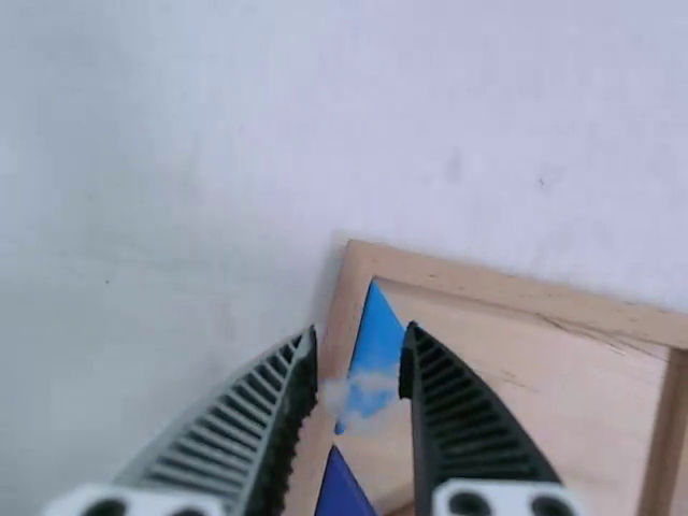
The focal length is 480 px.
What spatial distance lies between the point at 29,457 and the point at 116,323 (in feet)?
0.162

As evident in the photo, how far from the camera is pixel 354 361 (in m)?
0.144

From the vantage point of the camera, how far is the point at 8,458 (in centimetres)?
15.2

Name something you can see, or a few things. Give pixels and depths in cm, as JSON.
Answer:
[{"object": "tray", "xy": [516, 289], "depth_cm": 14.6}]

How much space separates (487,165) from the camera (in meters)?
0.156

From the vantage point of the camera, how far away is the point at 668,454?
0.144m

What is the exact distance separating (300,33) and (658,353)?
15.2 centimetres

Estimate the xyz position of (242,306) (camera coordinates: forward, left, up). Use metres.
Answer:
(0.154, 0.032, -0.015)

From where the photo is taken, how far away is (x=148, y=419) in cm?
15.2

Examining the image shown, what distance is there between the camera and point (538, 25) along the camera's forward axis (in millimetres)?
160

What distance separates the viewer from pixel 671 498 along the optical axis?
140 millimetres

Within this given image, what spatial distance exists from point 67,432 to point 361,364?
0.095 m

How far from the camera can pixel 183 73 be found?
161 millimetres

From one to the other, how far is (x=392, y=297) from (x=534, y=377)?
1.94 inches

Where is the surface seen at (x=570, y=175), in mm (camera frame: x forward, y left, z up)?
(155, -72, 27)
